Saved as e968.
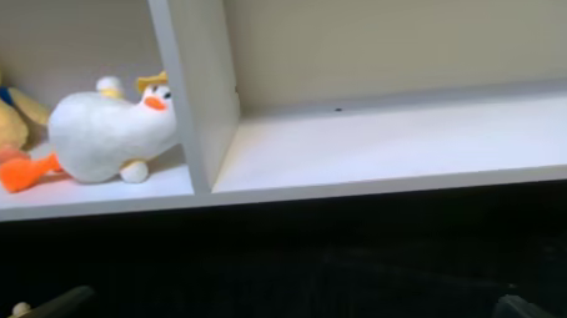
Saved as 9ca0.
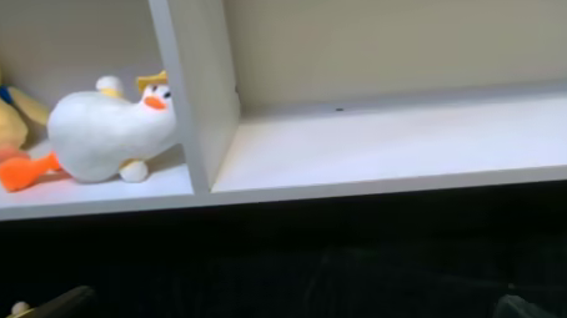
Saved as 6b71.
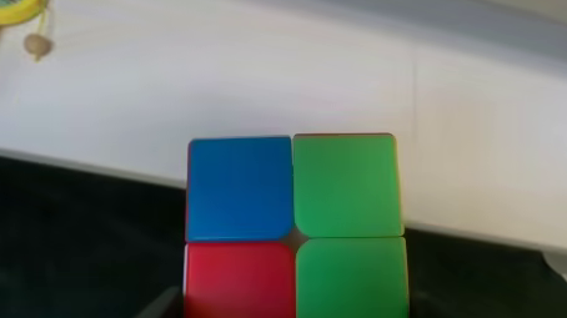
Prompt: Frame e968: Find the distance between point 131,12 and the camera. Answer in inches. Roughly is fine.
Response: approximately 17 in

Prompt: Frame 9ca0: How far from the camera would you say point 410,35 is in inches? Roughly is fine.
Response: approximately 18 in

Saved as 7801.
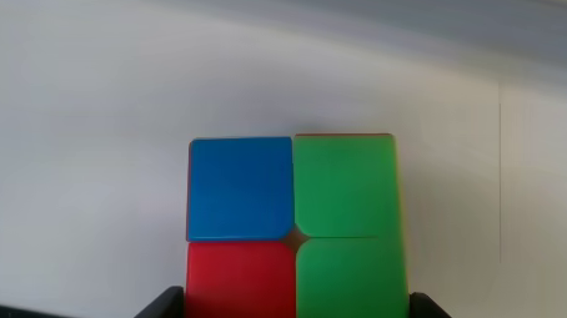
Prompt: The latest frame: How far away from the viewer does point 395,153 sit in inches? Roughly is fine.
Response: approximately 4 in

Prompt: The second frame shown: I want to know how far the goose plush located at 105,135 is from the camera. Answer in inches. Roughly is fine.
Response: approximately 13 in

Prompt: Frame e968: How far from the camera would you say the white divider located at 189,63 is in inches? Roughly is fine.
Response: approximately 12 in

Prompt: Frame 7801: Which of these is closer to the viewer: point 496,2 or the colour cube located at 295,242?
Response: the colour cube located at 295,242

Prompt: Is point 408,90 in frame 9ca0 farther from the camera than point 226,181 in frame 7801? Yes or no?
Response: yes

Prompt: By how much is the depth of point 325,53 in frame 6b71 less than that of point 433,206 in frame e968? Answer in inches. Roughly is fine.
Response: 5 in

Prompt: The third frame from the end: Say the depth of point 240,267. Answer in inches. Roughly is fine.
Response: approximately 14 in

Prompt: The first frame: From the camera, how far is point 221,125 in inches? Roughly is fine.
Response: approximately 15 in

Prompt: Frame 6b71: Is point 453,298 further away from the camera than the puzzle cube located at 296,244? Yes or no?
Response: yes

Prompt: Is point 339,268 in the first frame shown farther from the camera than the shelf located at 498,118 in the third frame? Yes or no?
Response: yes

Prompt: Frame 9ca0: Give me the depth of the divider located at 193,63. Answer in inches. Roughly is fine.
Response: approximately 12 in

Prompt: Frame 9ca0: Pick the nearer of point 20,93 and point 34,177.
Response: point 34,177

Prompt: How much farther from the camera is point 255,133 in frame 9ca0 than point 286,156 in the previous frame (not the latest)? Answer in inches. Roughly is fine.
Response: 13 in

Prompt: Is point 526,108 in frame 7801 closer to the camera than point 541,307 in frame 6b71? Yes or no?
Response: yes

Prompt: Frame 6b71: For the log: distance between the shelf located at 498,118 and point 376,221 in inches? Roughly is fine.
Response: approximately 10 in

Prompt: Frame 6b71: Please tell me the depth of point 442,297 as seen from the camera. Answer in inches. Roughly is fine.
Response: approximately 13 in

